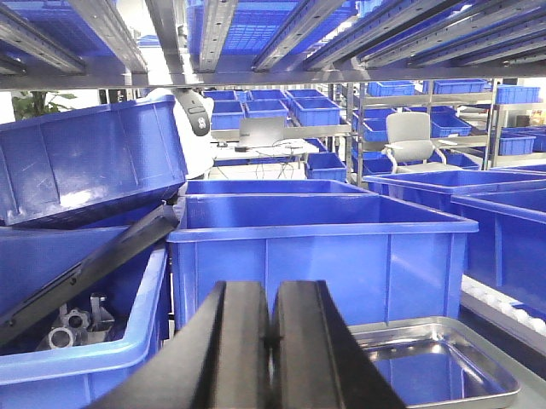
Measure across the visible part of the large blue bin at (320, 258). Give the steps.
Actual size ≈ 45.9 cm
Endpoints: (173, 262), (464, 256)
Size in pixels = √((464 - 173)² + (262 - 256)²) = 291 px
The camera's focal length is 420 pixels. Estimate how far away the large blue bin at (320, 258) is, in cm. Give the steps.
Depth = focal length · actual size / size in pixels = 420 · 45.9 / 291 = 66.2 cm
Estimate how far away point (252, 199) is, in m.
0.945
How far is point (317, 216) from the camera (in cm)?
96.9
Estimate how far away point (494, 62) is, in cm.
124.8
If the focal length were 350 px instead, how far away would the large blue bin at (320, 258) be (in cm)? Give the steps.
Depth = focal length · actual size / size in pixels = 350 · 45.9 / 291 = 55.2 cm
